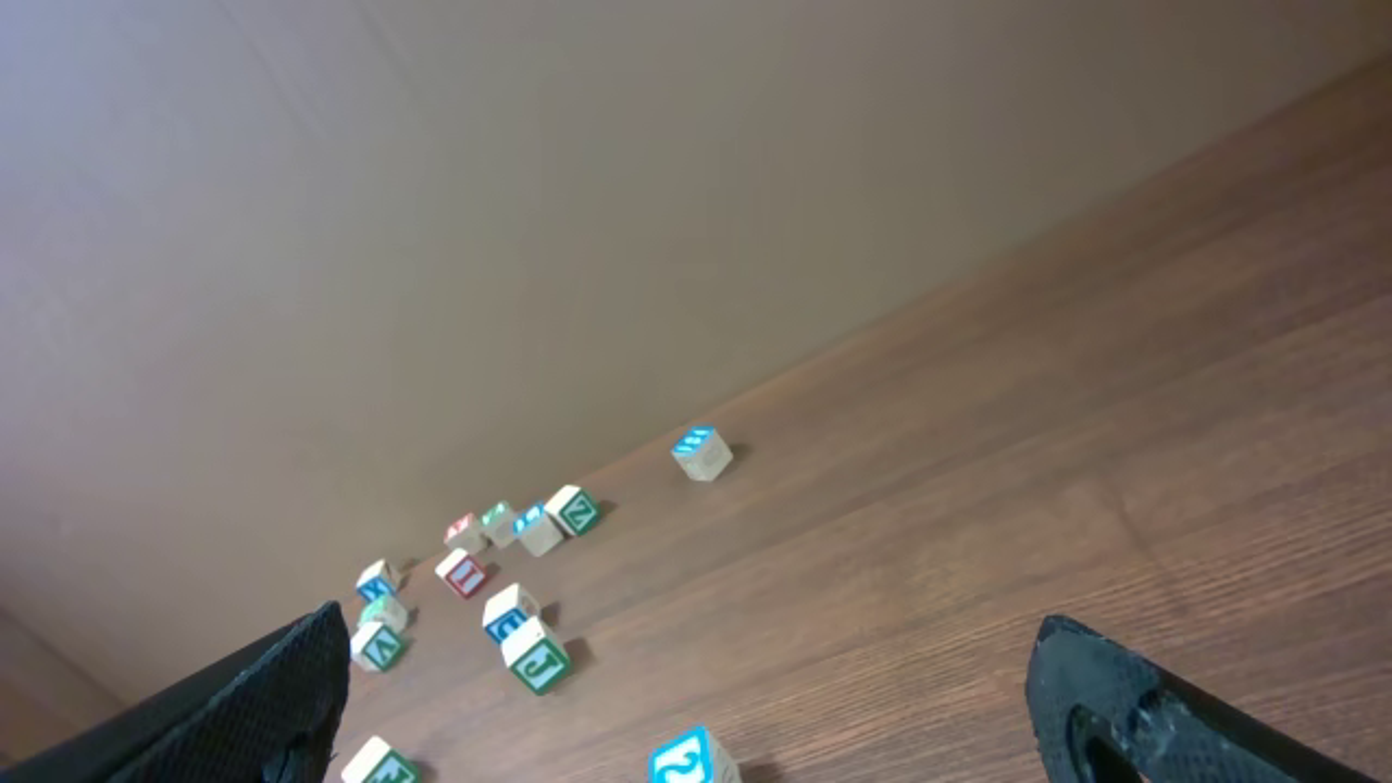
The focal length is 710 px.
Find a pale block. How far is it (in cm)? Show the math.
Pixel: (510, 607)
Endpoints: (486, 628), (529, 595)
Apparent span = √((529 - 486)² + (628 - 595)²) = 54 px
Actual span ≈ 3.6 cm
Distance from the camera = focal length × actual span / apparent span = 710 × 3.6 / 54 = 47.3 cm
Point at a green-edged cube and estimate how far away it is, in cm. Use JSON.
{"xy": [573, 507], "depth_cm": 59.6}
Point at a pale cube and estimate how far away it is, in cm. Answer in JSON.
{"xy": [703, 455], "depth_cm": 53.9}
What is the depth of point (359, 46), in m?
0.539
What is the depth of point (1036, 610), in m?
0.293
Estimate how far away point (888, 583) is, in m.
0.353
